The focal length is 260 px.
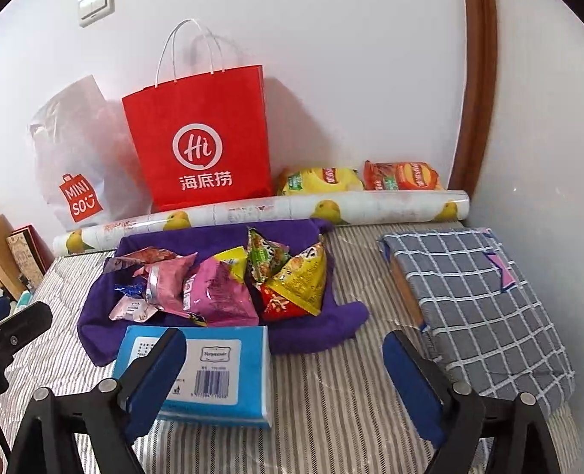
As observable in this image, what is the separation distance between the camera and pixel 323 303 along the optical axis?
290mm

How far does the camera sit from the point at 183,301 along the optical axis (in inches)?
11.59

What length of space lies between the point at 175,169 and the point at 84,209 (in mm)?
214

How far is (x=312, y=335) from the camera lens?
25.2 cm

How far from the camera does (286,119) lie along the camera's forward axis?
500mm

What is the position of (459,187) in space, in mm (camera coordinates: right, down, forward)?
(431, -136, 578)

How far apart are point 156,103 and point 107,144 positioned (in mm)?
128

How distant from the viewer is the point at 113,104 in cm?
41.0

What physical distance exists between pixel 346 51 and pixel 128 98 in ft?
1.325

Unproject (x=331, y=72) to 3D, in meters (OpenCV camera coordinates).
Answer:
(0.079, -0.329, 0.445)

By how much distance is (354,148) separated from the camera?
548 mm

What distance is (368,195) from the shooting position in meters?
0.435

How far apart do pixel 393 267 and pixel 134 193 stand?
1.563 feet

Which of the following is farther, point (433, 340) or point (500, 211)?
point (500, 211)

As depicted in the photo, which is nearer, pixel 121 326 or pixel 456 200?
pixel 121 326

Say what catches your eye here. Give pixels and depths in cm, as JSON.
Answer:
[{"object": "blue tissue pack", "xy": [215, 370], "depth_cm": 19.8}, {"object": "red paper bag", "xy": [202, 147], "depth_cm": 39.8}, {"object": "white Miniso bag", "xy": [73, 173], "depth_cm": 34.9}, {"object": "red chip bag", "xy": [404, 176], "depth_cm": 51.6}, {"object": "purple towel", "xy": [310, 332], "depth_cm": 25.4}, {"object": "lemon-print paper roll", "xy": [262, 214], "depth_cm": 42.0}]

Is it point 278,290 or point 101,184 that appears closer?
point 278,290

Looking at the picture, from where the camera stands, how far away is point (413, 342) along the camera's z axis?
0.273m
